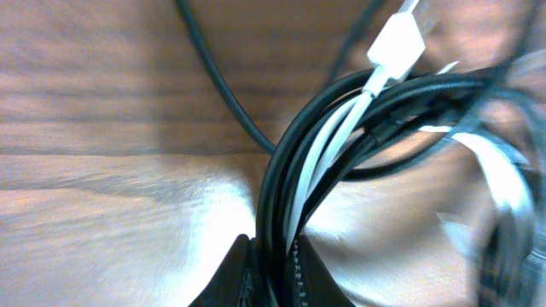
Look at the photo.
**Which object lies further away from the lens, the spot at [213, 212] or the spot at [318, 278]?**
I think the spot at [213, 212].

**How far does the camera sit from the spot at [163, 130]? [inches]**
Close to 4.7 inches.

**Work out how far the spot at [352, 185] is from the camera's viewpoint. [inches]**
That's 5.3 inches.

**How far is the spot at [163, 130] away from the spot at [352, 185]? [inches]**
Around 3.6 inches, point to point.

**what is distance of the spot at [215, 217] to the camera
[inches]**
5.1 inches.

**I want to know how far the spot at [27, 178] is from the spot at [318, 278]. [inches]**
5.0 inches

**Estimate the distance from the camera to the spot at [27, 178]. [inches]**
Roughly 4.6 inches from the viewpoint.

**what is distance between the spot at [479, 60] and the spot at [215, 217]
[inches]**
That's roughly 5.7 inches.

